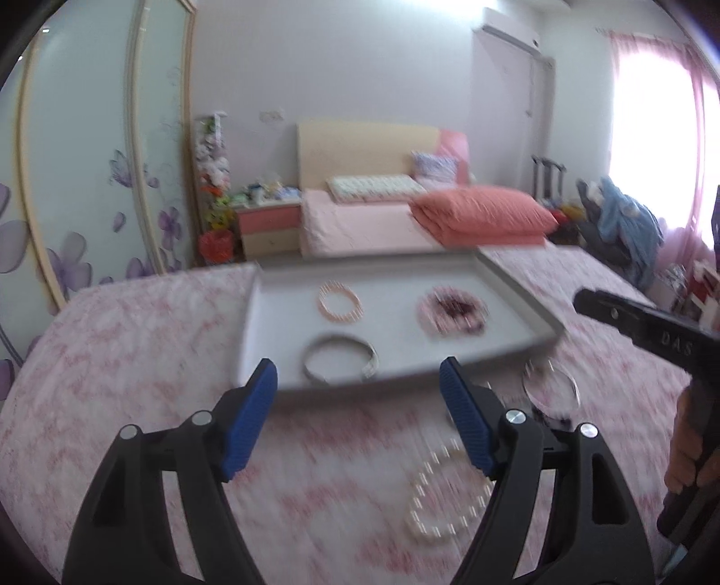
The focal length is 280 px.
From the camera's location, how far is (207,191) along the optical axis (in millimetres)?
1735

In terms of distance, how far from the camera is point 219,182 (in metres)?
1.71

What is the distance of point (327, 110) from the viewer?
1.80 m

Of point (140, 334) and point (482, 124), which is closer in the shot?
point (140, 334)

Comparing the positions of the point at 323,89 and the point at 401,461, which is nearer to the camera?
the point at 401,461

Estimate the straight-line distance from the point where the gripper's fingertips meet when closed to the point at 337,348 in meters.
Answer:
0.14

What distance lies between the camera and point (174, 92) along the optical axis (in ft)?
3.96

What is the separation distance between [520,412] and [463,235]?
1.24 metres

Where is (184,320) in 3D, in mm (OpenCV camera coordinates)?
(-214, 33, 289)

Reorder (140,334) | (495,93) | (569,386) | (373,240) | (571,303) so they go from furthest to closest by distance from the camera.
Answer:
(495,93), (373,240), (571,303), (140,334), (569,386)

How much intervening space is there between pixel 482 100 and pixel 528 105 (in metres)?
0.69

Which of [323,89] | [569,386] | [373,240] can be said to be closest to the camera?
[569,386]

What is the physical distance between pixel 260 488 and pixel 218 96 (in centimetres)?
235.4

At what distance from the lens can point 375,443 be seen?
0.18 metres

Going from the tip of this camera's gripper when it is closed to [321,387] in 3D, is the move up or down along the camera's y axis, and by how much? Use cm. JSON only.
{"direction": "down", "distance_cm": 3.1}

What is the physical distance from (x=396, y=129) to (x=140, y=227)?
6.389 feet

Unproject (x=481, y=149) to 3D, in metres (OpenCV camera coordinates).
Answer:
(1.199, -1.409, 2.251)

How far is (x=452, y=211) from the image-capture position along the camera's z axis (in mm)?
1142

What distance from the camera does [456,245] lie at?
1.23 metres

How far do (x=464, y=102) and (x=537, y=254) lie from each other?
7.551 ft

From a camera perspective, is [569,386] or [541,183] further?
[541,183]

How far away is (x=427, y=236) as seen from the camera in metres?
1.34

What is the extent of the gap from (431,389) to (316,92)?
224.1cm

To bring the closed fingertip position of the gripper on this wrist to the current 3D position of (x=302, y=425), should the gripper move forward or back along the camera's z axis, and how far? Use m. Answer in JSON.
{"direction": "forward", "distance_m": 0.061}

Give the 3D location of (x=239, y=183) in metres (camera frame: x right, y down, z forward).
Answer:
(-0.956, -0.878, 1.932)

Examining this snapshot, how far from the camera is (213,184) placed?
5.583 feet

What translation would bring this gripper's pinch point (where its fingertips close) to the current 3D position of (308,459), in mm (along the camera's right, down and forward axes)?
(-36, 82, 37)
